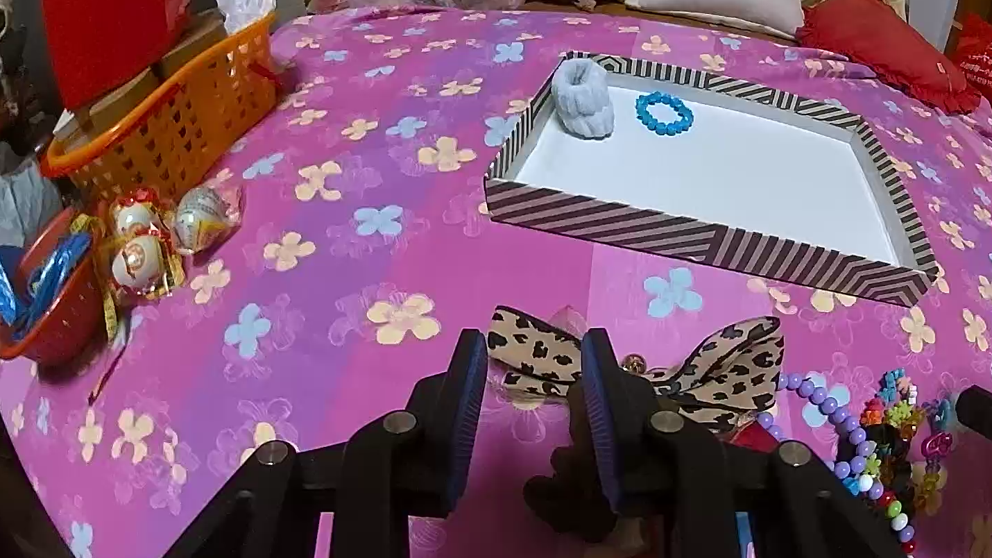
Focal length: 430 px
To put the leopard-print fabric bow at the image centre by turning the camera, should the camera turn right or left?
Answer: right
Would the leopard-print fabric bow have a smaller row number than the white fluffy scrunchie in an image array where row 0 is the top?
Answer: no
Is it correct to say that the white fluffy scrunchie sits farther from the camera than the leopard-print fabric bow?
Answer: yes
